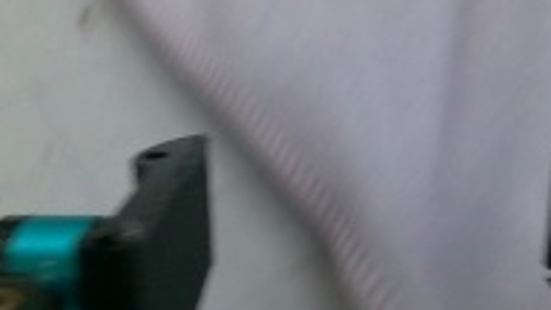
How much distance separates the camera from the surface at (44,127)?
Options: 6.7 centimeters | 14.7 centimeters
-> 14.7 centimeters
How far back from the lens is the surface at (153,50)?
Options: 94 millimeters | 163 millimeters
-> 163 millimeters
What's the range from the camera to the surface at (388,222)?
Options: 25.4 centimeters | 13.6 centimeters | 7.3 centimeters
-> 13.6 centimeters
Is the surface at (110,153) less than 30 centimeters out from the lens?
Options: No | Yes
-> Yes
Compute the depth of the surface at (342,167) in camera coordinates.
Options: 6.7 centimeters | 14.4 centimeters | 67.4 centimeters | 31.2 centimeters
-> 14.4 centimeters
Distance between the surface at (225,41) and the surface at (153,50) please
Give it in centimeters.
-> 1.9 centimeters
